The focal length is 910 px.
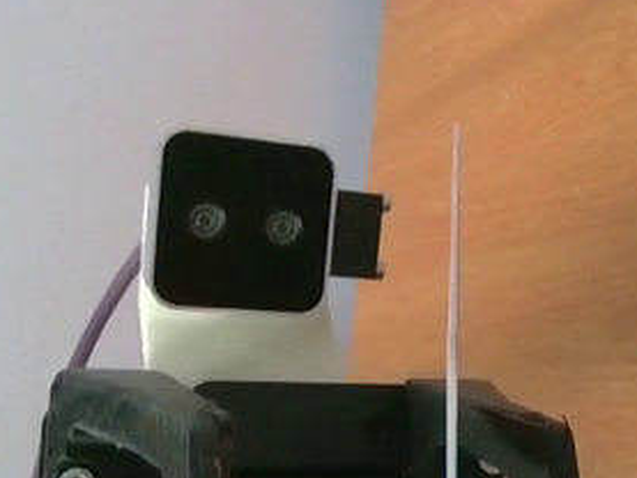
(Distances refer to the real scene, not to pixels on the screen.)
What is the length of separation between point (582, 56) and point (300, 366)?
349 millimetres

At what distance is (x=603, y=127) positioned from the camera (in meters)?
0.47

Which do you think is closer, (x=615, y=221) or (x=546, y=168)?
(x=615, y=221)

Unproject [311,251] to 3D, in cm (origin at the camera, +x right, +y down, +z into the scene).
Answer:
(-0.1, 0.3, 22.2)

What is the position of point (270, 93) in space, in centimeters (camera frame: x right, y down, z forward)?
(-3.9, -12.6, 81.4)

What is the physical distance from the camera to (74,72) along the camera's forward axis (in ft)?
2.46

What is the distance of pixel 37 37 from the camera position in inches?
29.34

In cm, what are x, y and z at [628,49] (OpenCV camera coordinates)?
(16.3, -10.0, 46.5)

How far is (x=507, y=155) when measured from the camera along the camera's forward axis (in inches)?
21.95

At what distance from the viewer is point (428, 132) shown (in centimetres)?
66.5

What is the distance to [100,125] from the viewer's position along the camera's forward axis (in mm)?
752

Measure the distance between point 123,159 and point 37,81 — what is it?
0.08 meters

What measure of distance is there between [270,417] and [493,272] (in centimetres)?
36.5

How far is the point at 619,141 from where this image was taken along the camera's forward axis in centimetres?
45.7

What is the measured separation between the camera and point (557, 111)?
51.6cm

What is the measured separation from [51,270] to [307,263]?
533mm

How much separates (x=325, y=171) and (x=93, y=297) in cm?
53.5

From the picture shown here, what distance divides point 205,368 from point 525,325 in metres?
0.32

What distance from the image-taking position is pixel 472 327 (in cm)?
55.4
